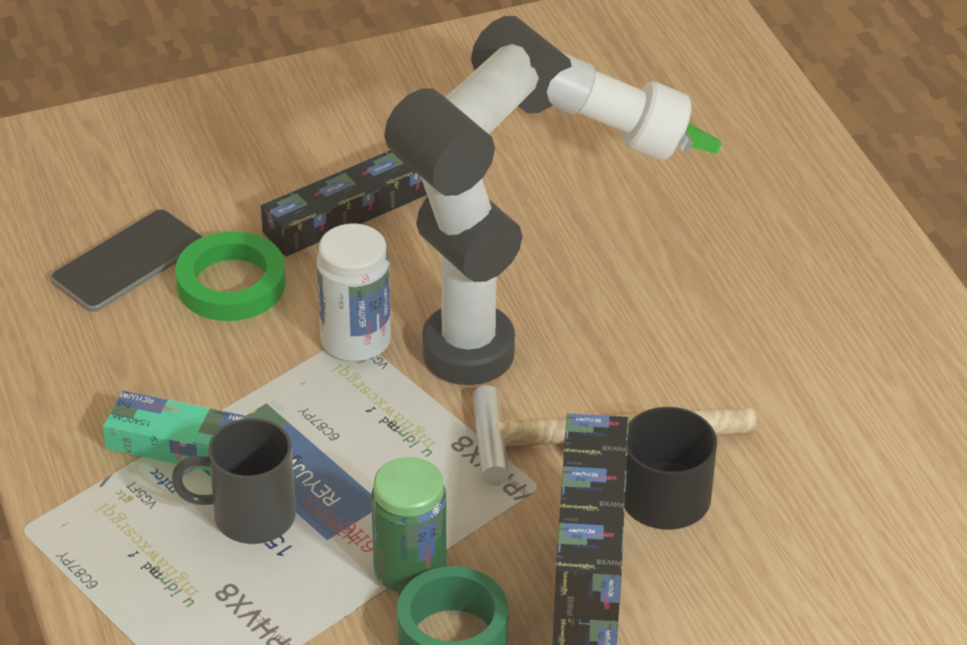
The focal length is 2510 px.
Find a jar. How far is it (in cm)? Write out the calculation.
Pixel: (408, 521)
Endpoints: (408, 457), (408, 583)
Span in the image = 583 - 457 = 126 px
True span: about 11.9 cm
Depth = focal length * true span / span in the image = 2510 * 11.9 / 126 = 237.1 cm
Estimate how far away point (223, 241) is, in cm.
264.0
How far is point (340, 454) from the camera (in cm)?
244.8
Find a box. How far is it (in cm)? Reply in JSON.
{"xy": [340, 202], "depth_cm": 266.3}
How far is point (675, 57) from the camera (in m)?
2.92
